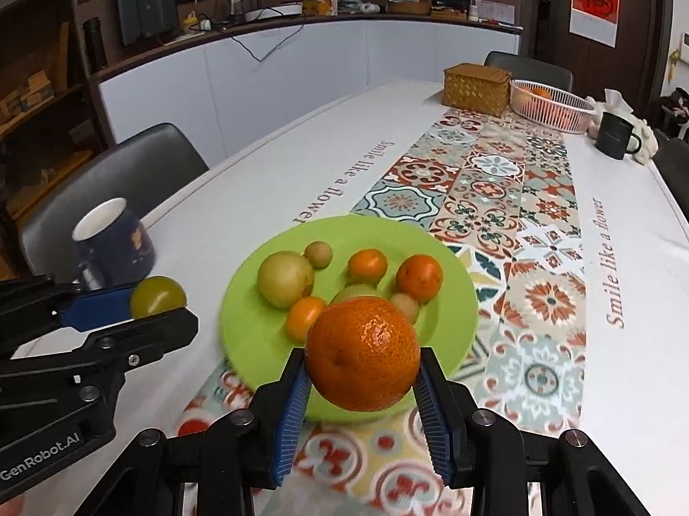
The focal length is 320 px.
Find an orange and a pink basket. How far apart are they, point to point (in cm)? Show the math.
Orange: pixel (361, 352), depth ~ 9.0 cm
Pink basket: pixel (568, 113), depth ~ 60.6 cm
Gap in the image plane ~ 64.8 cm
Depth gap = 60.6 - 9.0 = 51.6 cm
Total distance = sqrt(gap in the image plane**2 + depth gap**2) = sqrt(64.8**2 + 51.6**2) = 82.8 cm
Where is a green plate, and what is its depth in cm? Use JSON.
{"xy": [256, 344], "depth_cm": 24.5}
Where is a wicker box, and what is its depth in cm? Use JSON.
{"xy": [472, 87], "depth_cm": 66.9}
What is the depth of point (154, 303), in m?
0.125
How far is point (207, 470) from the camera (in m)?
0.054
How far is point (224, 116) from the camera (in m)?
1.006
